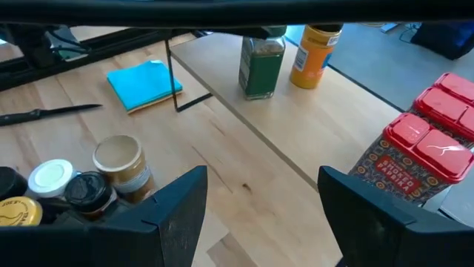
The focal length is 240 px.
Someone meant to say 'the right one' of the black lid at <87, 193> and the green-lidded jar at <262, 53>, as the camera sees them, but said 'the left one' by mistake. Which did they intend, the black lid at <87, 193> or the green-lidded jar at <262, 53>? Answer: The green-lidded jar
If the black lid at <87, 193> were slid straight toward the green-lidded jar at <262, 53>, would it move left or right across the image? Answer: Right
